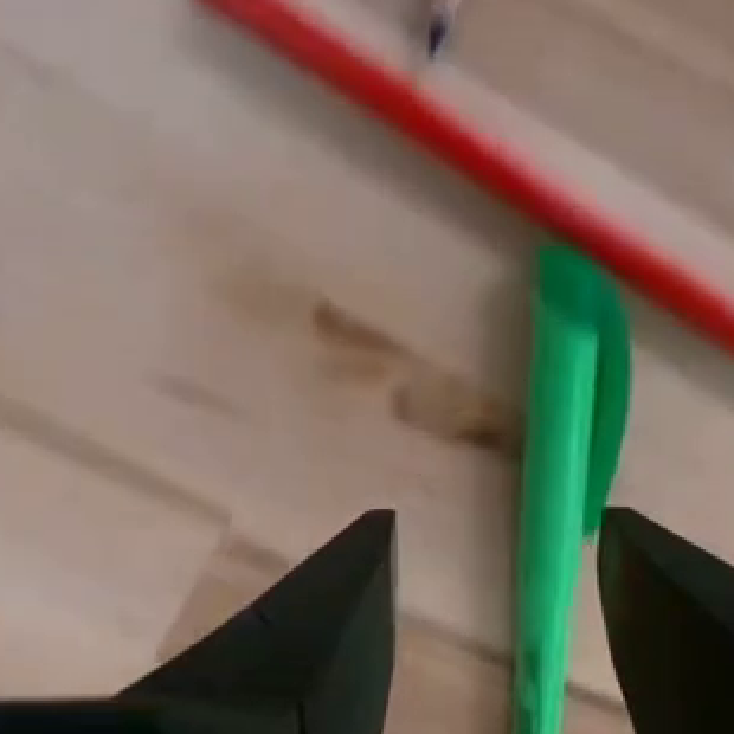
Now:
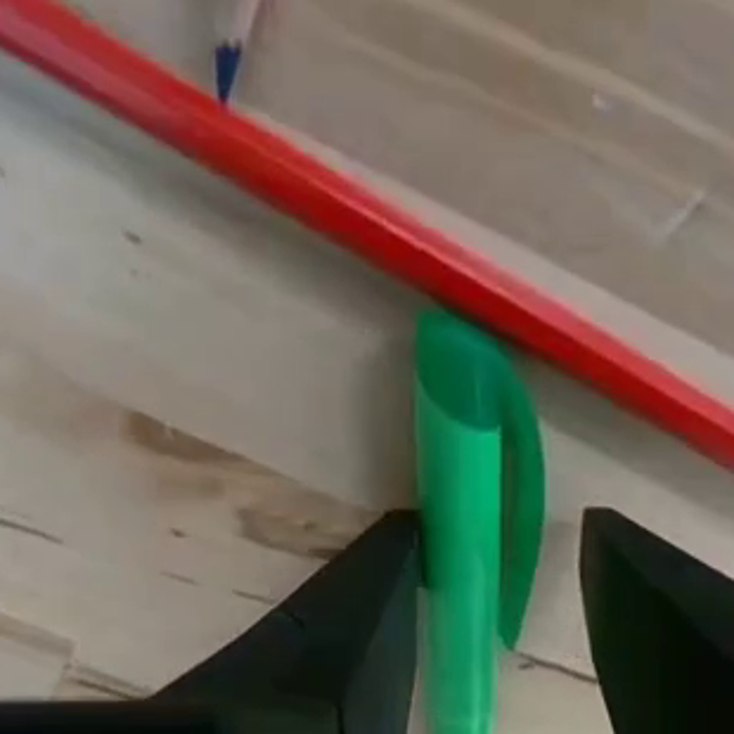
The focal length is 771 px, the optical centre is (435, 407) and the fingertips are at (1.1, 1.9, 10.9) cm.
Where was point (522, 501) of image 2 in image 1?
[609, 402]
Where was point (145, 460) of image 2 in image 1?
[323, 347]
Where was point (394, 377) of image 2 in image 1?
[520, 292]
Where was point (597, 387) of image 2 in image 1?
[681, 308]
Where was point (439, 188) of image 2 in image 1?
[576, 131]
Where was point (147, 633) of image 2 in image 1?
[301, 504]
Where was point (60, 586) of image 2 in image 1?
[230, 457]
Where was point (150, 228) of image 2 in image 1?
[341, 166]
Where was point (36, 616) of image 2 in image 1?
[204, 486]
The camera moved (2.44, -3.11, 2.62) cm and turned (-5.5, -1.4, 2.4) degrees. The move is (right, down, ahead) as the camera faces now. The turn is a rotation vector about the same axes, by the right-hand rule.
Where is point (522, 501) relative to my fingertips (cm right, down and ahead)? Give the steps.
Match in image 1: (609, 402)
Lens distortion: small
With the camera's turn undone = (609, 402) rotated by (5.5, 1.4, -2.4) degrees = (628, 320)
Shift in y = 320 - 501 = -181 px
Pixels from centre = 320 - 407 = -87 px
Depth = (focal length × move down - pixels from centre × move ahead) / shift = (771 × (-3.11) - (-87) × 2.62) / (-181) = (-2397.81 - (-227.94)) / (-181) = -2169.87 / (-181) = 12.0 cm
Right of the camera = (x - centre x) × depth / focal length = (522 - 435) × 12.0 / 771 = 1.4 cm
Down from the camera = (y - centre y) × depth / focal length = (501 - 407) × 12.0 / 771 = 1.5 cm
From the fingertips = (right, down, depth) - fingertips = (1.4, 1.5, 12.0) - (1.1, 1.9, 10.9) = (0.3, -0.4, 1.1) cm
Would closing now pinch that exact spot? maybe
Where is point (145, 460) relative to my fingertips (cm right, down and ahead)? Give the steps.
Match in image 1: (323, 347)
Lens distortion: small
With the camera's turn undone = (323, 347) rotated by (5.5, 1.4, -2.4) degrees = (337, 277)
Shift in x = 337 - 145 = 192 px
Pixels from centre = 337 - 435 = -98 px
Depth = (focal length × move right - pixels from centre × move ahead) / shift = (771 × 2.44 - (-98) × 2.62) / 192 = (1881.24 - (-256.76)) / 192 = 2138 / 192 = 11.1 cm
Right of the camera = (x - centre x) × depth / focal length = (145 - 435) × 11.1 / 771 = -4.2 cm
Down from the camera = (y - centre y) × depth / focal length = (460 - 407) × 11.1 / 771 = 0.8 cm
From the fingertips = (right, down, depth) - fingertips = (-4.2, 0.8, 11.1) - (1.1, 1.9, 10.9) = (-5.3, -1.1, 0.2) cm
Would closing now pinch that exact spot? no
